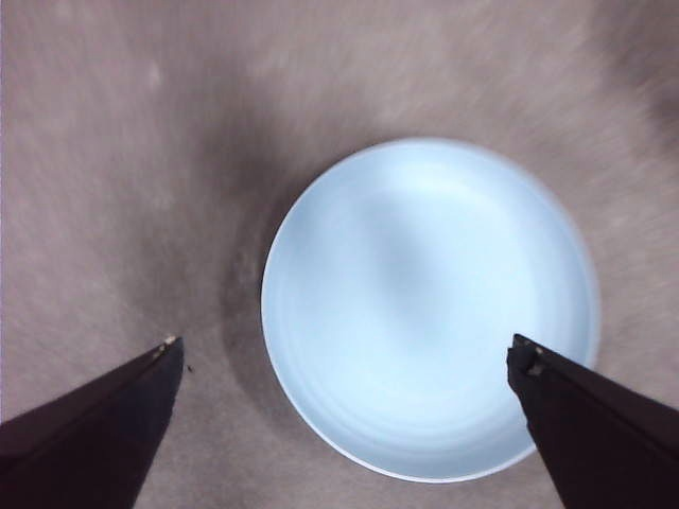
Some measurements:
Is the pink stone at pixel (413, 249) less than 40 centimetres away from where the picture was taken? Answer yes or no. Not in frame.
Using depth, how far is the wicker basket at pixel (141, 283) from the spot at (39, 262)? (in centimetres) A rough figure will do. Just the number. Wicker basket not found.
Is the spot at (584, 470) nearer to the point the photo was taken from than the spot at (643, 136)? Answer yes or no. Yes.
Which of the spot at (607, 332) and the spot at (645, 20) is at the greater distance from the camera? spot at (645, 20)
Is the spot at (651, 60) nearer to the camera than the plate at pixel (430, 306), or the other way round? plate at pixel (430, 306)
